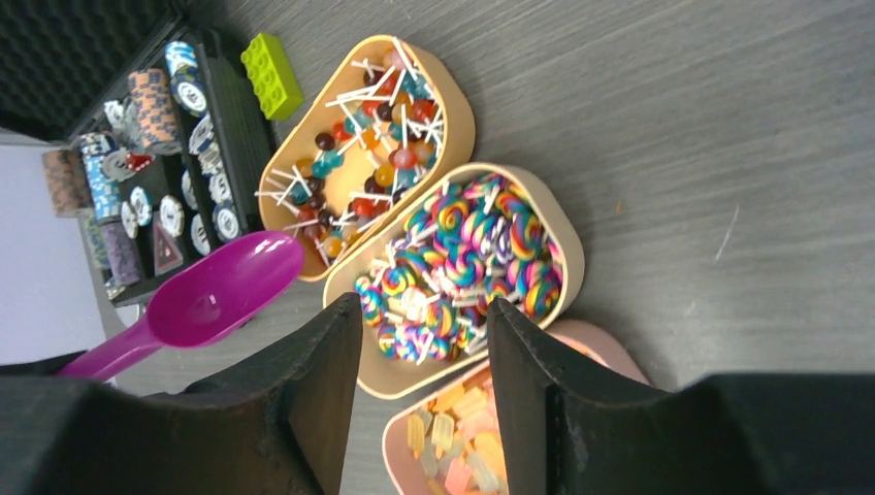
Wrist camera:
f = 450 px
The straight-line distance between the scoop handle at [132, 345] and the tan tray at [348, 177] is twenty centimetres.
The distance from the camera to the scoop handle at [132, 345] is thirty-one centimetres.
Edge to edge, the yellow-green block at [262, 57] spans four centimetres.
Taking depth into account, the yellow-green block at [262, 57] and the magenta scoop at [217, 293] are twenty centimetres apart.
